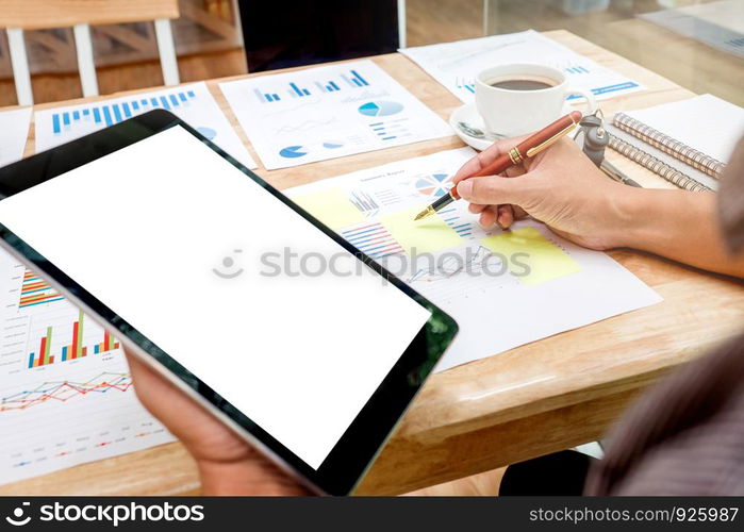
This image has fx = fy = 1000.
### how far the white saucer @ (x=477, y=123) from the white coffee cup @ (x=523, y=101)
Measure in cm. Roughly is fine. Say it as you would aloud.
eight centimetres

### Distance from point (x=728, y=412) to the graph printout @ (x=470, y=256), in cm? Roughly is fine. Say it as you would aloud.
thirty-two centimetres

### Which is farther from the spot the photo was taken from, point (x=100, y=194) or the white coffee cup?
the white coffee cup

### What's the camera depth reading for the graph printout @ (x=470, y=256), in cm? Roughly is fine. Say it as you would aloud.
seventy-eight centimetres

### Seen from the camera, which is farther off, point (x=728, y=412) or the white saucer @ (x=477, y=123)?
the white saucer @ (x=477, y=123)

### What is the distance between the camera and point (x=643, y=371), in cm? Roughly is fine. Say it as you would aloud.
sixty-nine centimetres

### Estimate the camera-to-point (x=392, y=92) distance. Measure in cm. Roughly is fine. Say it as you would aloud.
one hundred six centimetres

